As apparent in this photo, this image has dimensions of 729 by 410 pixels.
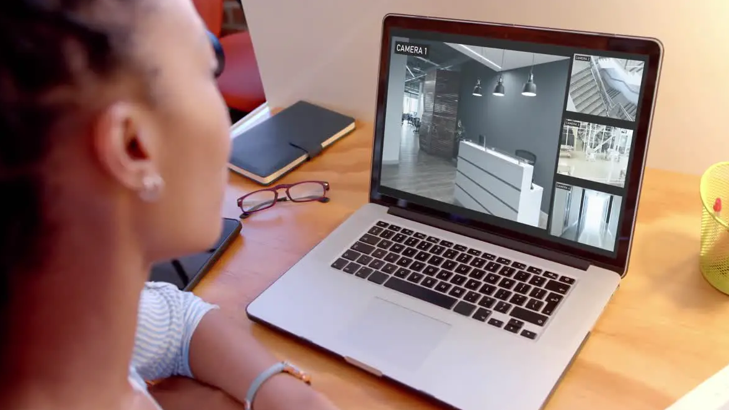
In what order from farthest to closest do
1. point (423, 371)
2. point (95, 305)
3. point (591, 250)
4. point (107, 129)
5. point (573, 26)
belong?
point (573, 26) > point (591, 250) > point (423, 371) > point (95, 305) > point (107, 129)

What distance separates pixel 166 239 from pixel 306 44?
80 centimetres

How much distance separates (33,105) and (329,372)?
1.34 ft

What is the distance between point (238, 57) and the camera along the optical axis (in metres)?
1.62

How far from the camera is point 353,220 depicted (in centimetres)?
80

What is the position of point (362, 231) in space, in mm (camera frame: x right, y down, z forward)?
(-2, 34, 768)

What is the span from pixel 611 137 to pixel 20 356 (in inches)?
22.8

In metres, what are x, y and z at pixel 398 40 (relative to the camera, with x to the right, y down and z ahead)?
(0.04, -0.21, 0.76)

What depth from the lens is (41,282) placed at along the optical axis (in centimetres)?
33

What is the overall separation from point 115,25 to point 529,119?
0.50 m

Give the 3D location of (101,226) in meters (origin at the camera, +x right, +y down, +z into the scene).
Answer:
(-0.15, 0.01, 0.33)

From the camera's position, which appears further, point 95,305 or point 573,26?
point 573,26

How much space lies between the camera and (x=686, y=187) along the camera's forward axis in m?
0.85

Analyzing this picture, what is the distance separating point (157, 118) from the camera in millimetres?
325

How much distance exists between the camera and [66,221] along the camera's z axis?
315mm

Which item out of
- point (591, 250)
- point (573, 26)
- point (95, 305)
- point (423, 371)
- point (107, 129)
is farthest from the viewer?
point (573, 26)

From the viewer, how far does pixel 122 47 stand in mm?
299

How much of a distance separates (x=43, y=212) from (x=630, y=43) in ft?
1.84

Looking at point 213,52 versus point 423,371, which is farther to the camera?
point 423,371

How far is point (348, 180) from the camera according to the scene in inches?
36.6

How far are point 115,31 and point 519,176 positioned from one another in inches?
20.1

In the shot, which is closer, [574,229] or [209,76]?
[209,76]

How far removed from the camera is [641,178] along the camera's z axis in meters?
0.63
